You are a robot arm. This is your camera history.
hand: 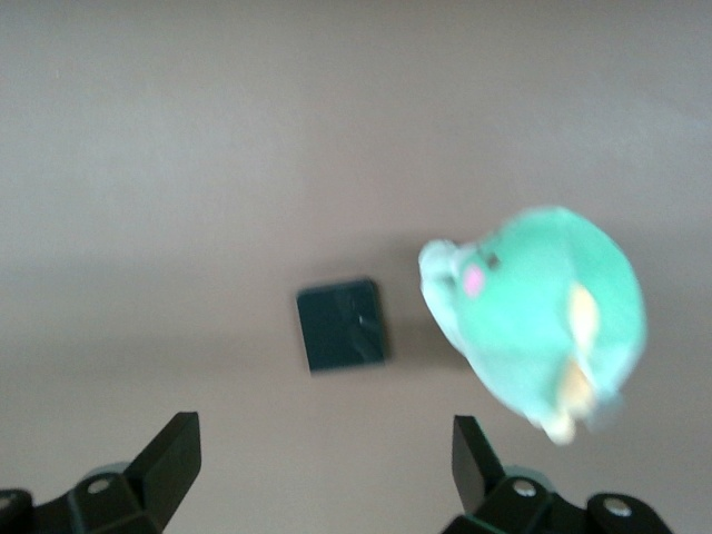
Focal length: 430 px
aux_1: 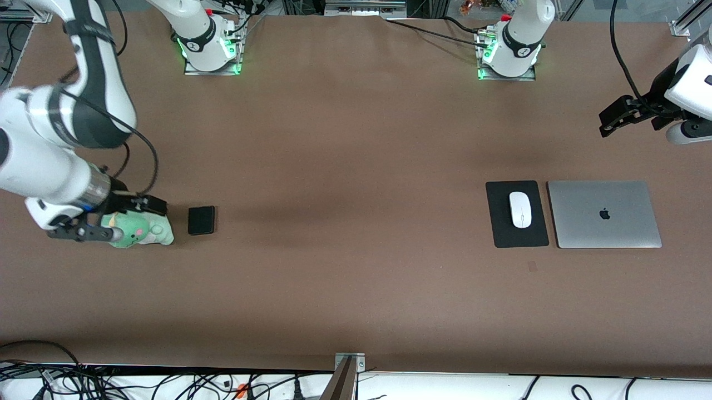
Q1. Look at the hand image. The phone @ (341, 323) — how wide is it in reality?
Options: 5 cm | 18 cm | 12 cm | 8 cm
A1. 8 cm

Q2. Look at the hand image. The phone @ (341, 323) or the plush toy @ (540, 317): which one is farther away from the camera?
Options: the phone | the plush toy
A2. the phone

